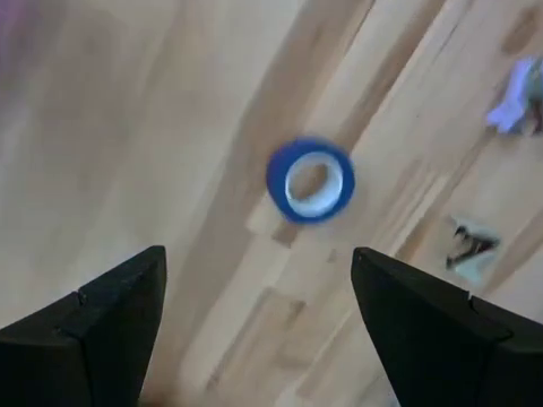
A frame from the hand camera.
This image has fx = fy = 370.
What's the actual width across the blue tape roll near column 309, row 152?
2.3 inches.
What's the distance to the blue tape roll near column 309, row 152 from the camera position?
9.9 inches.
